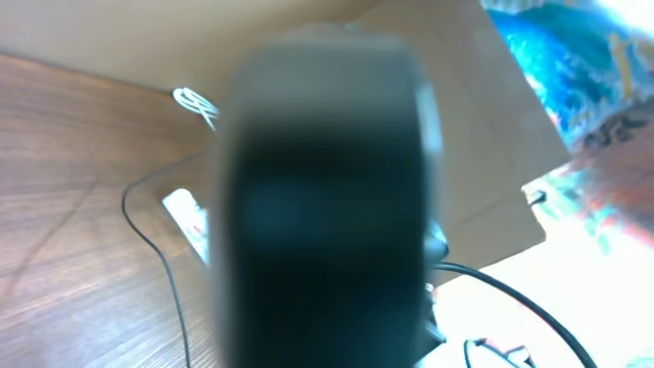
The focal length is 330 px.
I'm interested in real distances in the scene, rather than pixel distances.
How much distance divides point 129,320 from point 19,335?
125 mm

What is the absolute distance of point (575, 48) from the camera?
83.26 inches

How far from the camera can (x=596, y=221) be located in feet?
7.017

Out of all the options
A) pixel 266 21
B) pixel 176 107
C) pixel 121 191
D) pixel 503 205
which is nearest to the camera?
pixel 121 191

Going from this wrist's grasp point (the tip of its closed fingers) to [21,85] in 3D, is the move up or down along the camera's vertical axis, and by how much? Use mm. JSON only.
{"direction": "up", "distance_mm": 183}

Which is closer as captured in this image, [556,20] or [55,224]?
[55,224]

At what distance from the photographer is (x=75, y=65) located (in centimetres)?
59.4

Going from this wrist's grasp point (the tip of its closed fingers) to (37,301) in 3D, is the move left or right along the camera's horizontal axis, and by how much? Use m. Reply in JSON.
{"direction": "left", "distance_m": 0.339}

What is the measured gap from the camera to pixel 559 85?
2158mm

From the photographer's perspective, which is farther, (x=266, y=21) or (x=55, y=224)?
(x=266, y=21)

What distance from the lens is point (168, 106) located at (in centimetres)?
79.3

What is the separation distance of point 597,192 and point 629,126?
45.5 cm

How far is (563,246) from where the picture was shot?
219.7 cm

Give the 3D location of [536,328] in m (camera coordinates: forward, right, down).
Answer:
(2.114, 1.351, 0.928)

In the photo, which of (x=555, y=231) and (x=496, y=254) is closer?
(x=496, y=254)

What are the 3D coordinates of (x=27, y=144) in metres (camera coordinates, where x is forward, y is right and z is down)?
(0.458, -0.420, -0.056)

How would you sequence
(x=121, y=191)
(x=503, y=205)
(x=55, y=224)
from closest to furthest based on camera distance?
1. (x=55, y=224)
2. (x=121, y=191)
3. (x=503, y=205)

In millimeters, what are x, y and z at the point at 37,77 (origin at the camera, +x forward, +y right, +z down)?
(521, -462, -171)

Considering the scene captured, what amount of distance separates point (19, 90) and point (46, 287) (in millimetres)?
303

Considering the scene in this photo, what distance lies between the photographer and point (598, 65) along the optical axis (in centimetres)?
209.2

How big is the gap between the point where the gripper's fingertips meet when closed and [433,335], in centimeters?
25.9

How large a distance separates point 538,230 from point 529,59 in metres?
1.824

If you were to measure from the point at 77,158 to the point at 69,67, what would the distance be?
196 mm

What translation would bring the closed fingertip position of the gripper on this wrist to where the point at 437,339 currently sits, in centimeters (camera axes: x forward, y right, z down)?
(21.3, 10.4, 11.2)

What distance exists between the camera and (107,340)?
1.414ft

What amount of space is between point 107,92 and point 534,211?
102.9 cm

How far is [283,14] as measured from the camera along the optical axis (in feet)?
2.496
